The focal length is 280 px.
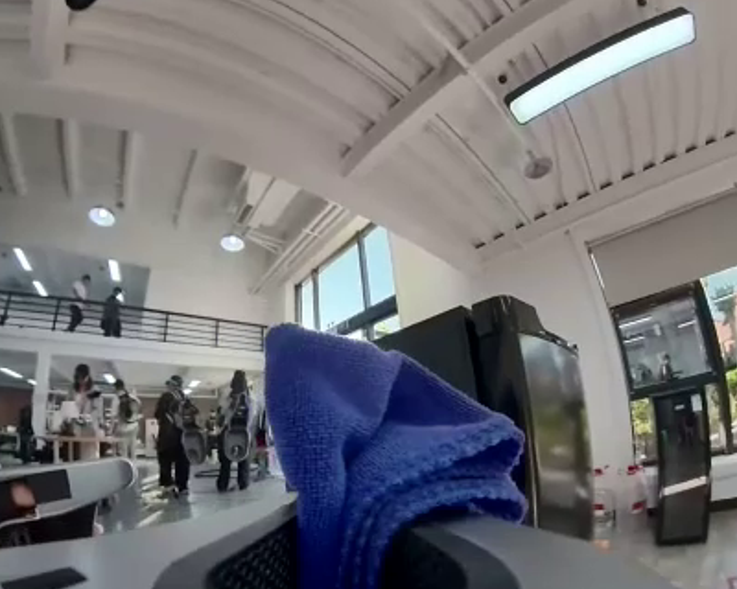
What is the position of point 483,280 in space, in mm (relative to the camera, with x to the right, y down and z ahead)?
(1362, -192, 3273)

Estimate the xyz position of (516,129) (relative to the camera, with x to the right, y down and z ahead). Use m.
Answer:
(0.927, -1.065, 1.617)

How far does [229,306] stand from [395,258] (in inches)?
187.03

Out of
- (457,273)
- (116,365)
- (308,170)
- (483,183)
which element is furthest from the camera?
(116,365)

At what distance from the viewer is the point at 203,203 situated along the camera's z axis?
5.912m

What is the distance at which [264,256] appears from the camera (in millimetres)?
7648

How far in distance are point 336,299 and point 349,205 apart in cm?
398.5

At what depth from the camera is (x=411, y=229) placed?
8.068ft

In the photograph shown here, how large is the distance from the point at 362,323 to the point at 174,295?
4.625 metres

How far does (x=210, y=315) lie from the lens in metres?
6.389

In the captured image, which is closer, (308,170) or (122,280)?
(308,170)

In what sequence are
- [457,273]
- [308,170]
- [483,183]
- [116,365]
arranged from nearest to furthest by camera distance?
[308,170]
[483,183]
[457,273]
[116,365]

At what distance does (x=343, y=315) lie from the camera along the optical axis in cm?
565.3

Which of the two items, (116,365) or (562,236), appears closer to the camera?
(562,236)

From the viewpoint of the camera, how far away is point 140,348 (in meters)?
4.862

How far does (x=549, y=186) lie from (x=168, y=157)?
6.341 m

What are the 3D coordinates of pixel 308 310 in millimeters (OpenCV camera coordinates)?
(-1452, 359, 6719)

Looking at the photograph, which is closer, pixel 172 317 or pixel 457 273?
pixel 457 273

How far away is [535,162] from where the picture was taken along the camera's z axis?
1700 mm

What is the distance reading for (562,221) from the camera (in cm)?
266.0

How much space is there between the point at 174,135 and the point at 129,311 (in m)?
5.931

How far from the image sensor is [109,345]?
4.425 metres

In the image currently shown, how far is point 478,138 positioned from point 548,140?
1.928 ft
